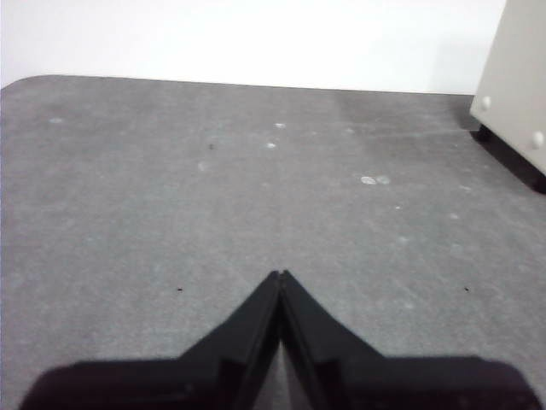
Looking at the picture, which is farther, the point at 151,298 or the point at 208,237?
the point at 208,237

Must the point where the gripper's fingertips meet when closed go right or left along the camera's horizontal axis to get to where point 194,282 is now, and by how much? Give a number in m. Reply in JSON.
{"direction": "left", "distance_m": 0.064}

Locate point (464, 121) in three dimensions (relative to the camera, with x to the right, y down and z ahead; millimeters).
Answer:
(293, -132, 616)

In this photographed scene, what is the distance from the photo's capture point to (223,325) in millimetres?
92

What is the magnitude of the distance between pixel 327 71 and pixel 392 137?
23.7cm

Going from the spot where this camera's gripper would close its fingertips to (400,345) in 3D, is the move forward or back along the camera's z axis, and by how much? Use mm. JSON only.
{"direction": "forward", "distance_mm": 131}

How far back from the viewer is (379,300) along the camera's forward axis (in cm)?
28.6

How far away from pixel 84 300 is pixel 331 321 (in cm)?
23.0

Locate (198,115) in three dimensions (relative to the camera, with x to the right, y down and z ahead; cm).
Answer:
(-11.8, -13.1, 56.7)

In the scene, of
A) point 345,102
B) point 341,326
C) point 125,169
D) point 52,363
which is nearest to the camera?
point 341,326

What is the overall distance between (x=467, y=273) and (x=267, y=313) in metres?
0.270

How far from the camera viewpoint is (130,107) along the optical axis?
575 mm

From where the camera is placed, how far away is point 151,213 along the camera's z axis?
0.355 m

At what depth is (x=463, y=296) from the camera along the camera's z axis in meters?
0.295

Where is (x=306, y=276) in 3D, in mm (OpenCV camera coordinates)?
(21, 55, 302)

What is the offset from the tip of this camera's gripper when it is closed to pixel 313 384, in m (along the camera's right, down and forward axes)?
(0.005, 0.004, -0.051)

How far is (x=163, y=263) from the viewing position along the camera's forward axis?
0.992 ft

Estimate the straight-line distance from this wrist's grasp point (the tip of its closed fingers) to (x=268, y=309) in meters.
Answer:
0.023

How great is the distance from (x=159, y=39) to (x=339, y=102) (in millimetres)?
326

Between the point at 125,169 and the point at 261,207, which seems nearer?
the point at 261,207

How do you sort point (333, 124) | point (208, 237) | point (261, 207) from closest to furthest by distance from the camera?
point (208, 237)
point (261, 207)
point (333, 124)

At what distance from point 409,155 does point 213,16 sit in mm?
402

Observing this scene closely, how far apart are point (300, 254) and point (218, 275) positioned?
2.78 inches

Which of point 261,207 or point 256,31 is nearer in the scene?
point 261,207

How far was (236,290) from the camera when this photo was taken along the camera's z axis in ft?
0.933

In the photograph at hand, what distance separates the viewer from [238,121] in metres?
0.558

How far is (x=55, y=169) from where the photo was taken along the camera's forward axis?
410mm
